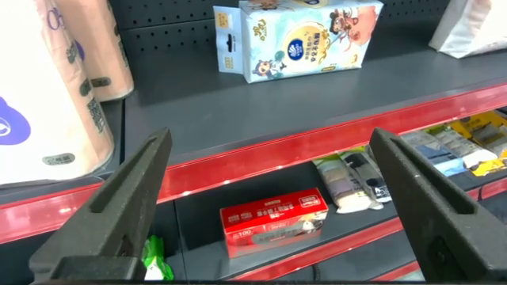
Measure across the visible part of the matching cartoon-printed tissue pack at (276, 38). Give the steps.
Actual size ≈ 24.4 cm
Opposite edges: (217, 43), (371, 32)
Size in the image = √((371 − 217)² + (43 − 32)²) = 154 px
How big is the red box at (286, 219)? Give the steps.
Actual size ≈ 23.2 cm
Opposite edges: (225, 233), (327, 210)
Size in the image = √((327 − 225)² + (233 − 210)²) = 105 px
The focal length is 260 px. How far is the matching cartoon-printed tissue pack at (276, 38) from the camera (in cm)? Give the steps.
Depth = focal length × actual size / size in the image = 260 × 24.4 / 154 = 41.2 cm
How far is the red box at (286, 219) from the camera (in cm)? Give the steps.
Depth = focal length × actual size / size in the image = 260 × 23.2 / 105 = 57.4 cm
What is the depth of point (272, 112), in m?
0.36
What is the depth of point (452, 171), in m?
0.79
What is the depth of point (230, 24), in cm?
39.0
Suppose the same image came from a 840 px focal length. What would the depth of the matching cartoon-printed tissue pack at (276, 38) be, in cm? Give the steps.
Depth = focal length × actual size / size in the image = 840 × 24.4 / 154 = 133.1 cm
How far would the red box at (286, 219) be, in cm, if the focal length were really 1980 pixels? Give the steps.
Depth = focal length × actual size / size in the image = 1980 × 23.2 / 105 = 437.5 cm
